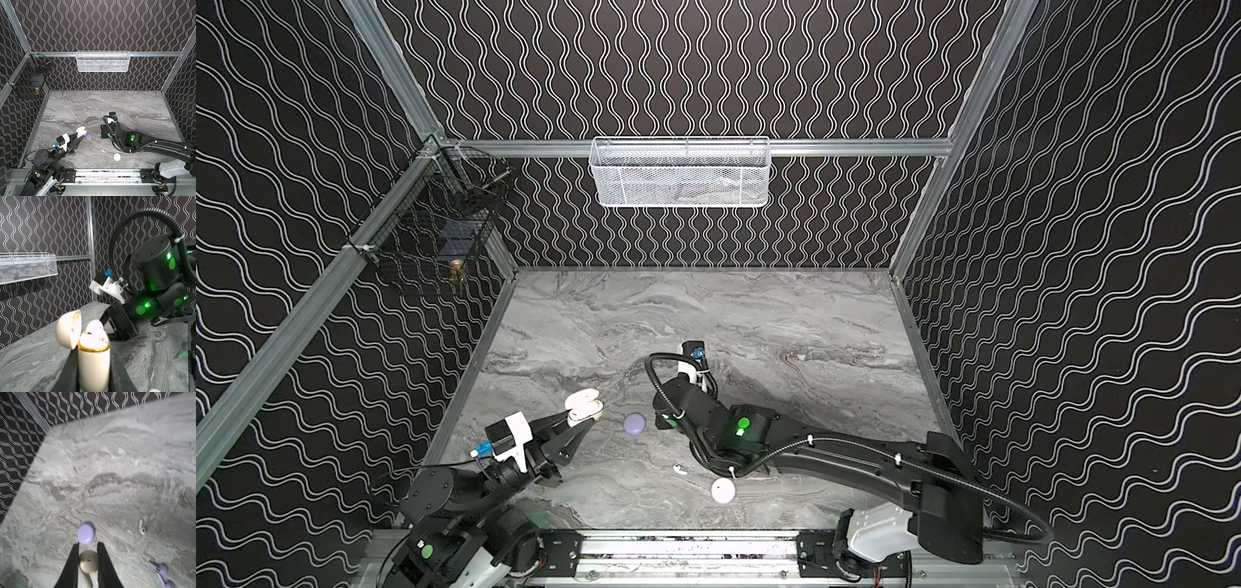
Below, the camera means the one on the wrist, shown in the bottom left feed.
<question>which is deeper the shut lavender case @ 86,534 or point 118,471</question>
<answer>point 118,471</answer>
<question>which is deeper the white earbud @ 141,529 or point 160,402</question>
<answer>point 160,402</answer>
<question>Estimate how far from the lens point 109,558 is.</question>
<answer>3.0 inches</answer>
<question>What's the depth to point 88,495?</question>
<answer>14.3 inches</answer>
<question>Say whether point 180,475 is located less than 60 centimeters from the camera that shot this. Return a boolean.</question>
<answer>true</answer>
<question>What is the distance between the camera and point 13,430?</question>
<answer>20.5 inches</answer>
